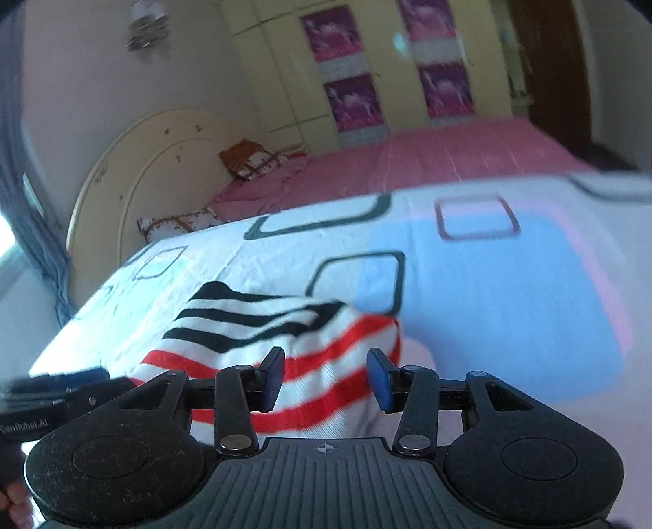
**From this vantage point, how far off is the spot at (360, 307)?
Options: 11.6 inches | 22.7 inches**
11.6 inches

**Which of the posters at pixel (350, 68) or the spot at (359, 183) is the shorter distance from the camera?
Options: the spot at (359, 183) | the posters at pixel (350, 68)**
the spot at (359, 183)

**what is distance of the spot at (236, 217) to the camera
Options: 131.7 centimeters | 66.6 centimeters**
131.7 centimeters

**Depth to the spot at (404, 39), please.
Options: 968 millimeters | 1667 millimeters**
1667 millimeters

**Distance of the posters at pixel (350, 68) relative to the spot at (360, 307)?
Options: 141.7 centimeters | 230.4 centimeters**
230.4 centimeters

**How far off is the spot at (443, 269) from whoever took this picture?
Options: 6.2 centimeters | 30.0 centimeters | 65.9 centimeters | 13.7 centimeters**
30.0 centimeters

